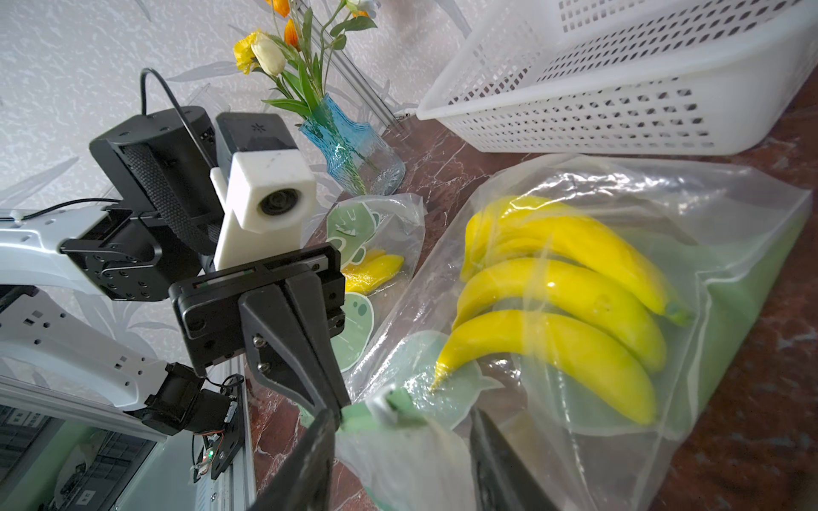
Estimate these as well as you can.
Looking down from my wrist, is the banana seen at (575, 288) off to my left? No
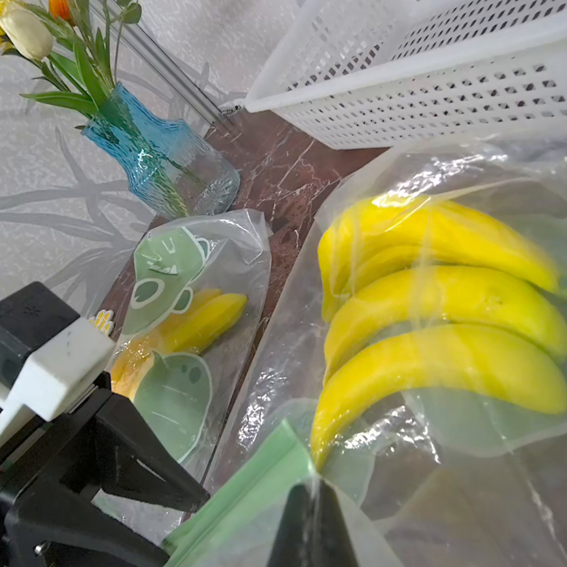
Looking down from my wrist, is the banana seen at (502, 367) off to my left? No
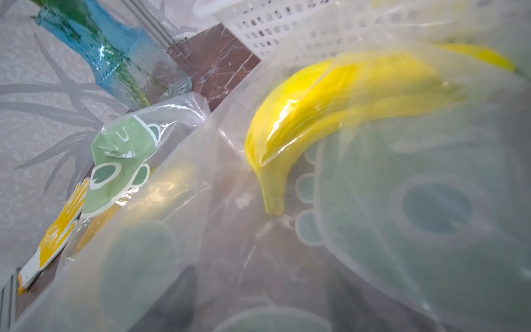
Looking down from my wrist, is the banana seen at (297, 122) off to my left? No
